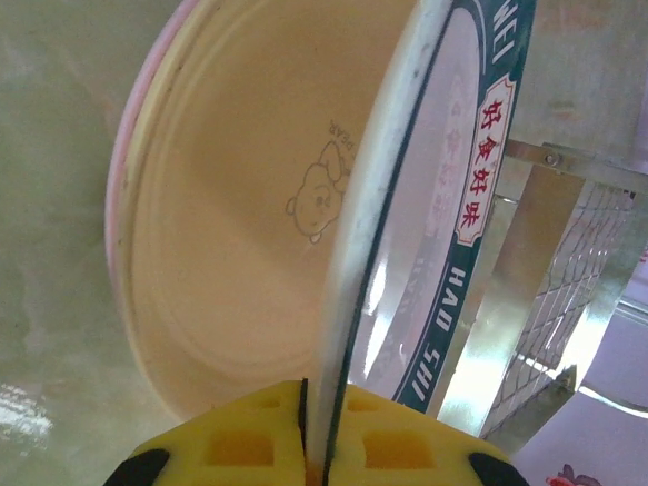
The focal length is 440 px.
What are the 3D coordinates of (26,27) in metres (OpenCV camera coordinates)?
(-0.074, -0.053, 0.105)

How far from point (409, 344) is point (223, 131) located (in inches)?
4.60

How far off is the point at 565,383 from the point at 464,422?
36.6cm

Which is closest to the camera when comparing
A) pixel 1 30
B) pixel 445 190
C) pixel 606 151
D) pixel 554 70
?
pixel 1 30

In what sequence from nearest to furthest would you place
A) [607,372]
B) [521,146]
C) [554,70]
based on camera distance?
[521,146]
[554,70]
[607,372]

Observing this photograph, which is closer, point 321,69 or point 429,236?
point 321,69

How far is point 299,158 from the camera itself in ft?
0.540

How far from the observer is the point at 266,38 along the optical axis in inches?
5.45

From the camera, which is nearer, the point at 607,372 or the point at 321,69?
the point at 321,69

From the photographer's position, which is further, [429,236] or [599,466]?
[599,466]

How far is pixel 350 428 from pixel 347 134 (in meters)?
0.129

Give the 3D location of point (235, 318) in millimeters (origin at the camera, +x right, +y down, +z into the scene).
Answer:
(-34, 29, 166)

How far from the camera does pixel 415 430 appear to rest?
70mm

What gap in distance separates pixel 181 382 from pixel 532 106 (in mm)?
311

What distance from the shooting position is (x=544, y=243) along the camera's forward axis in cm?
25.6

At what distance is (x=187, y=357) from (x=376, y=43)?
0.134 meters

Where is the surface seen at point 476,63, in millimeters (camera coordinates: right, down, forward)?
(54, -63, 155)

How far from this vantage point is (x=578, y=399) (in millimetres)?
818

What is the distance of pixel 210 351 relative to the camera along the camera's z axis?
0.156 meters

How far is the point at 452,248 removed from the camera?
0.649 ft

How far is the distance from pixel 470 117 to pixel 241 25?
94mm

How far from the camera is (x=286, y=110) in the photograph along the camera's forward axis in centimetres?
15.4

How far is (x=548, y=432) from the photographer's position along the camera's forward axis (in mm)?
807
